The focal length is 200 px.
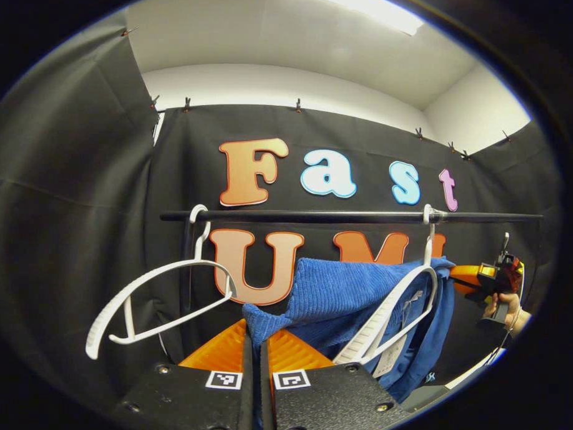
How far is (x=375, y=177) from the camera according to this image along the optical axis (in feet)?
2.511

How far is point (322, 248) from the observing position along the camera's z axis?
66.3cm

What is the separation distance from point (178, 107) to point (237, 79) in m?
0.632

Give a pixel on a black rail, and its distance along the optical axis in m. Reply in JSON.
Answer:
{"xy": [347, 215], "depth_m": 0.234}

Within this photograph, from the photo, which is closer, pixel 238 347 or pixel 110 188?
pixel 238 347

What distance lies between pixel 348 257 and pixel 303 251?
0.550 ft

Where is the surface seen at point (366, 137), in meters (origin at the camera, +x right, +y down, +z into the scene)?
(0.386, -0.408, 0.824)

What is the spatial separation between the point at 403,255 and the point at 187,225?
0.782 m

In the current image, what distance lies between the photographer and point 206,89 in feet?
3.293

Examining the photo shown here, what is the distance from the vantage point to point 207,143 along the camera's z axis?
694 mm

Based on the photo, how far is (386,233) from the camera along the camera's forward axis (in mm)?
710

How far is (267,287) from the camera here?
626 mm

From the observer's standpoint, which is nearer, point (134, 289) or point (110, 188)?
point (134, 289)

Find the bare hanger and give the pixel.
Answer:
(152, 293)

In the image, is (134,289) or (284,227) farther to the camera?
(284,227)

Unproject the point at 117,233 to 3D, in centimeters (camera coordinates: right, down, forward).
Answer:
(-47.2, 5.6, 41.1)

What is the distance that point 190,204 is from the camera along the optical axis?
653 millimetres

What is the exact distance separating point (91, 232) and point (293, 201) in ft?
2.073

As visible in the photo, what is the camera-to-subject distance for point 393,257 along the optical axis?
69.3 cm
